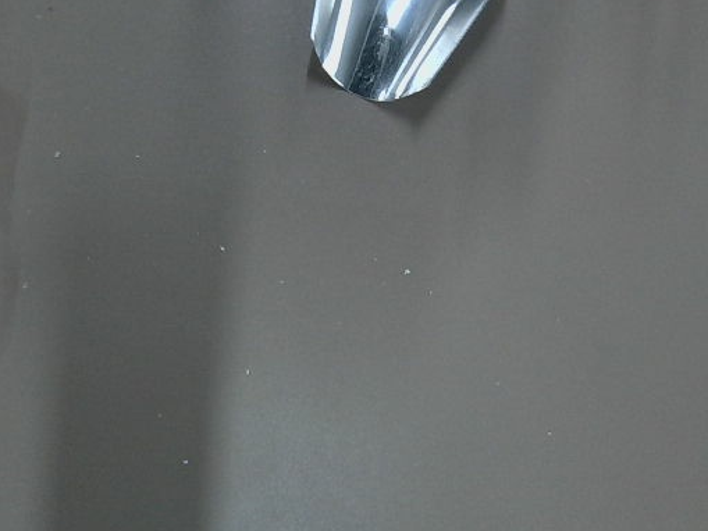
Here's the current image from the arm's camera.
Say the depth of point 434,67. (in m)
0.337 m
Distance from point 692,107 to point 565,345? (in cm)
15.1 cm
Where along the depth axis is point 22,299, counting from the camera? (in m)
0.345 m
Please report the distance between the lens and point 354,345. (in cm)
35.7 cm
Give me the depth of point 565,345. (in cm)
36.4 cm
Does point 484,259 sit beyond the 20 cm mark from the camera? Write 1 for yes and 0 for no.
1
